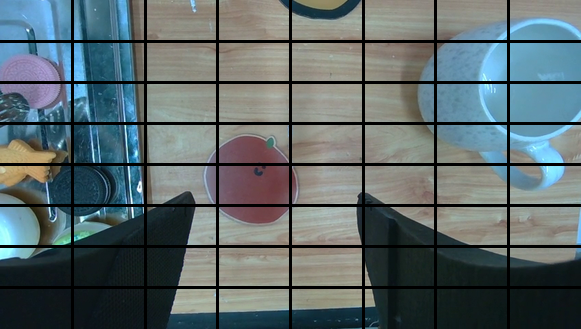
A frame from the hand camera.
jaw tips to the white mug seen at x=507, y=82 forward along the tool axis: 0.131 m
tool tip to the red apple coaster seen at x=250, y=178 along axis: 0.084 m
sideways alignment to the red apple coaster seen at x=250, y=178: left 0.028 m
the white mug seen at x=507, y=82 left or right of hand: right
